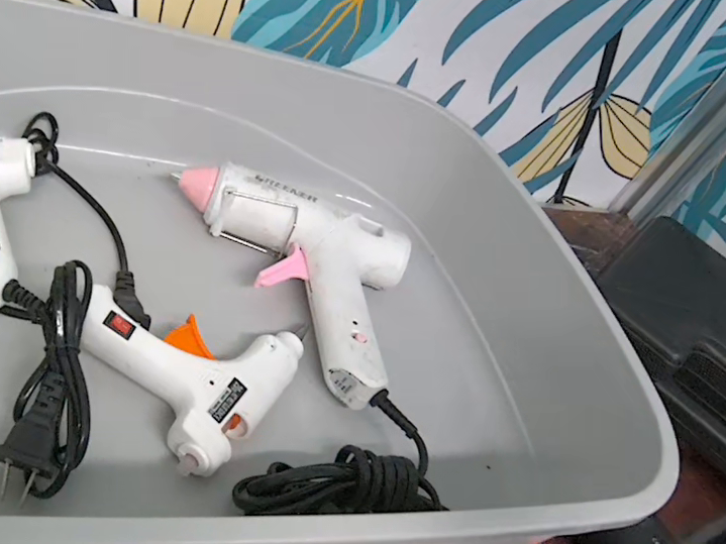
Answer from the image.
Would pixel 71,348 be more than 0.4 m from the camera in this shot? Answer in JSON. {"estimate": false}
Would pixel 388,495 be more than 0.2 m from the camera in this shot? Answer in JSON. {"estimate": true}
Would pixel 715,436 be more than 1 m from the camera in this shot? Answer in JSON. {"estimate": false}
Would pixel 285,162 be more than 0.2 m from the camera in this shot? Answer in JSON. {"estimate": true}
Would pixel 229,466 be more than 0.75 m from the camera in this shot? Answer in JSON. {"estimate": false}
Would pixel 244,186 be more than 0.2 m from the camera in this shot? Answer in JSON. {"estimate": true}
